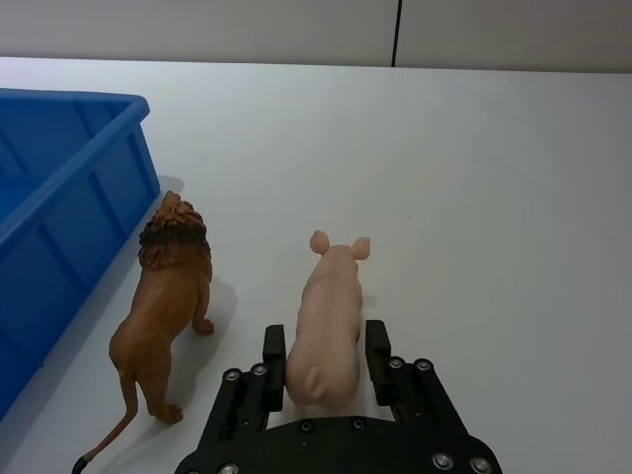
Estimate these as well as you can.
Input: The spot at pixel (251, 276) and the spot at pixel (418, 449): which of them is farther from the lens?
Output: the spot at pixel (251, 276)
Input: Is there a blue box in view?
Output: yes
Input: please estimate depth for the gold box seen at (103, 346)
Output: I can't see the gold box here.
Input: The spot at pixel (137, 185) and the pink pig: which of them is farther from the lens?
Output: the spot at pixel (137, 185)
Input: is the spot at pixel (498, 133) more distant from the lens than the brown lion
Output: yes
